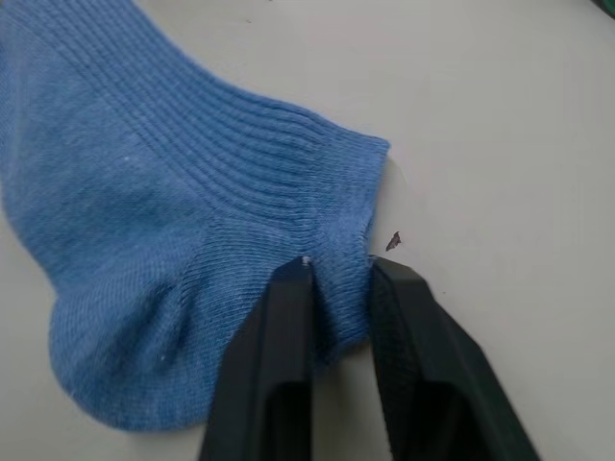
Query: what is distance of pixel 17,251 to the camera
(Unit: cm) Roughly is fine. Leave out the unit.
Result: 11
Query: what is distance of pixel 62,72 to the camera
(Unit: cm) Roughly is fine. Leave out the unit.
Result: 12
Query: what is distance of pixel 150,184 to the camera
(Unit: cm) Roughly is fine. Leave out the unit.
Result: 10
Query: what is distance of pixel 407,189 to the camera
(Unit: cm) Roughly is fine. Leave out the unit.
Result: 11
